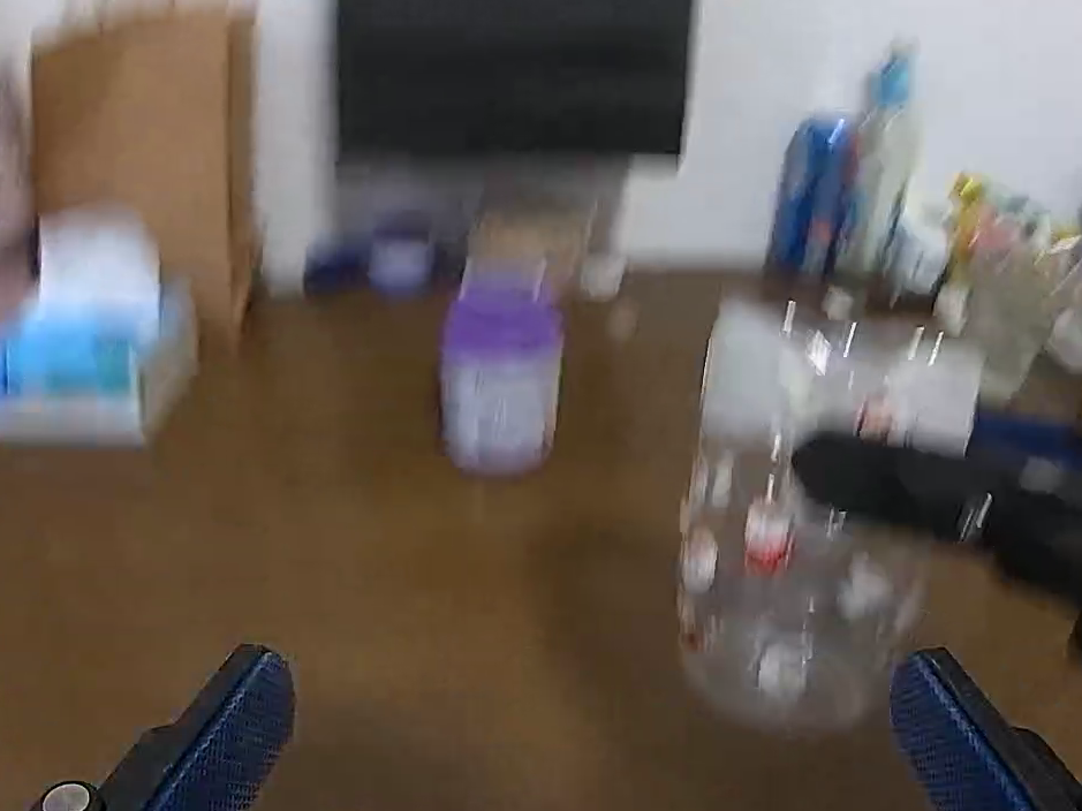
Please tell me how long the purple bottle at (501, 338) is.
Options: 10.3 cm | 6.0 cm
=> 10.3 cm
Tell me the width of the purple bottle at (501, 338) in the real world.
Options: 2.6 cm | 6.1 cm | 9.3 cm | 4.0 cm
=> 6.1 cm
